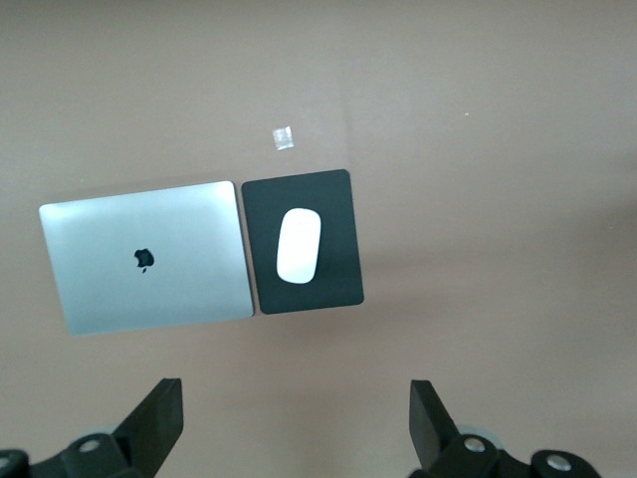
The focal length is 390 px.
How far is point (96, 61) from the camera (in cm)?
55.3
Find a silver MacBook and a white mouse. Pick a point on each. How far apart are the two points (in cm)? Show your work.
Silver MacBook: at (151, 258), depth: about 59.0 cm
White mouse: at (300, 238), depth: about 57.9 cm
Gap across the image: about 23.1 cm
Depth gap = 59.0 - 57.9 = 1.1 cm
Straight-line distance = sqrt(gap across the image^2 + depth gap^2) = sqrt(23.1^2 + 1.1^2) = 23.1 cm
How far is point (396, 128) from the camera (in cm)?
55.4
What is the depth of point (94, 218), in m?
0.585
